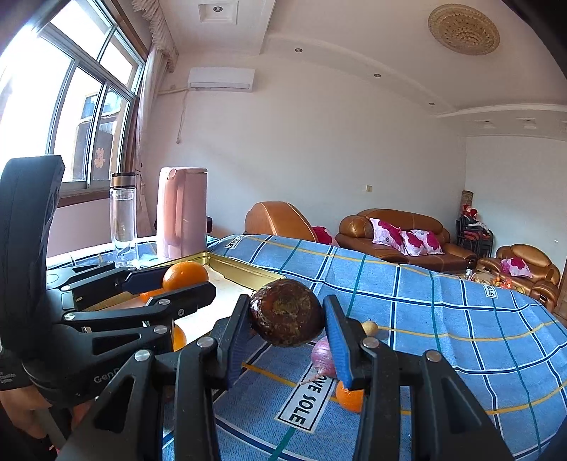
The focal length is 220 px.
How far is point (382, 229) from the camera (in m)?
2.325
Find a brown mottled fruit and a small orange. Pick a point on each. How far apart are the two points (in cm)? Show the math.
Brown mottled fruit: pixel (286, 312), depth ≈ 10.6 cm
Small orange: pixel (184, 274), depth ≈ 14.6 cm
Gap across the image ≈ 7.6 cm
Depth gap = 14.6 − 10.6 = 4.0 cm
Straight-line distance = √(gap across the image² + depth gap²) = √(7.6² + 4.0²) = 8.6 cm
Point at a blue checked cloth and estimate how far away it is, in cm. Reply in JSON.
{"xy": [406, 296], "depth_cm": 34.5}
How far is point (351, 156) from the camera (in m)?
2.618
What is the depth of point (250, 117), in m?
2.236
